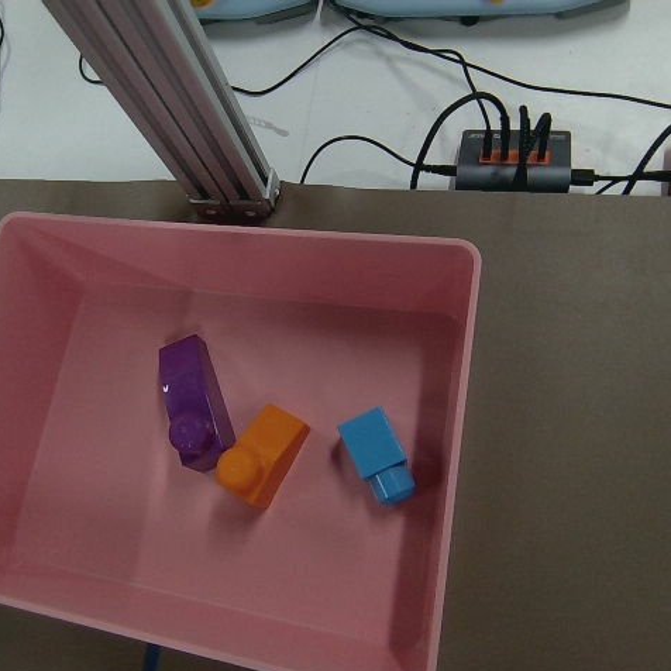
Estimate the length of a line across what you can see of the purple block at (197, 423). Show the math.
Real size ≈ 9.6 cm
Opposite edges: (172, 343), (212, 469)
Apparent size = √((212 - 172)² + (469 - 343)²) = 132 px
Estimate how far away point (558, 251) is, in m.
0.453
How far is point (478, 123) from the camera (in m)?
0.616
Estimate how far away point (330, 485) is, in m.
0.440
